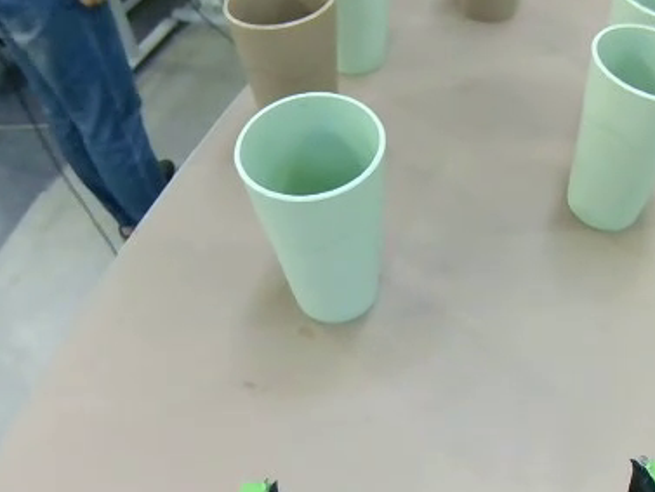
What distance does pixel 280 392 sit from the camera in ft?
1.476

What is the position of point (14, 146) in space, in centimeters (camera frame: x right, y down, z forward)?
(-115.9, -38.0, 212.6)

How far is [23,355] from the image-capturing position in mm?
1601

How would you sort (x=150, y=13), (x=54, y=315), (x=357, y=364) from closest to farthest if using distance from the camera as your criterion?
(x=357, y=364)
(x=54, y=315)
(x=150, y=13)

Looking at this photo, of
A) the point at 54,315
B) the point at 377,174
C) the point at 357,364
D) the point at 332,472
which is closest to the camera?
the point at 377,174

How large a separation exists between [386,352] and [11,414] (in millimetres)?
1407

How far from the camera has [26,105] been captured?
224.6 centimetres

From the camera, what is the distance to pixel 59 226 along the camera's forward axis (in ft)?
6.132

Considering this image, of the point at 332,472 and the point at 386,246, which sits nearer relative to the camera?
the point at 332,472

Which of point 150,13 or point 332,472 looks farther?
point 150,13

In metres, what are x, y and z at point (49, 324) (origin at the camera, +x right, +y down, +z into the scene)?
(-0.787, 0.205, 1.653)

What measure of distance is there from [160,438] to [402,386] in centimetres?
18.2

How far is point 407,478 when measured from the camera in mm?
401

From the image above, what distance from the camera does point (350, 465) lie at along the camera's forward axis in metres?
0.412

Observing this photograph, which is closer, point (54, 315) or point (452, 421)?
point (452, 421)

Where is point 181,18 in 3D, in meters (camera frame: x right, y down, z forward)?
(-0.598, -0.919, 2.398)

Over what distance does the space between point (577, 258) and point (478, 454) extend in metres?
0.188

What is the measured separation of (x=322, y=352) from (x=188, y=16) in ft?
7.401

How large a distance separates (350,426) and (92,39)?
3.269 ft

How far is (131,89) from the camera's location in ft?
4.283

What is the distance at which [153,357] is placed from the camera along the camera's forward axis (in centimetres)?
47.9

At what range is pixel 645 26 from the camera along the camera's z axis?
16.24 inches

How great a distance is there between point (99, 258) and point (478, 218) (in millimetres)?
1482
